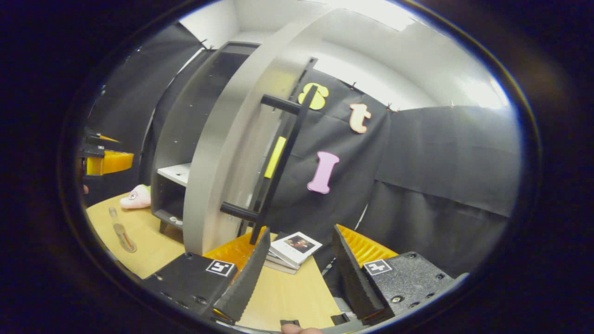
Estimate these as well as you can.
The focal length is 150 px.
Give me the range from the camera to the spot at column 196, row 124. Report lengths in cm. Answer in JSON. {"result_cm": 49.2}
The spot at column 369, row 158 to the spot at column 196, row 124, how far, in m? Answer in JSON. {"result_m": 1.061}
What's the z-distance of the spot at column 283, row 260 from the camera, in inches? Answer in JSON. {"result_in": 18.5}
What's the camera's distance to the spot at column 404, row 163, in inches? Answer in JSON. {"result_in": 31.1}
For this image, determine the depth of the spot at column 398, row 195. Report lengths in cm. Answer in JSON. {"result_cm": 77.7}
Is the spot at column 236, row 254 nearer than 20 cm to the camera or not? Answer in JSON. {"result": true}
